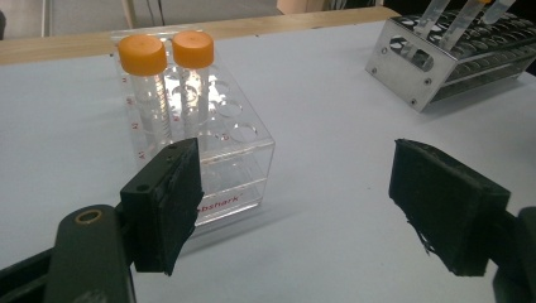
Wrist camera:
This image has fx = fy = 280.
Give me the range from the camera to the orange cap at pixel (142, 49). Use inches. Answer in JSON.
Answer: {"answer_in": 5.0}
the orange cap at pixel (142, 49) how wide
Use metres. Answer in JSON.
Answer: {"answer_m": 0.020}
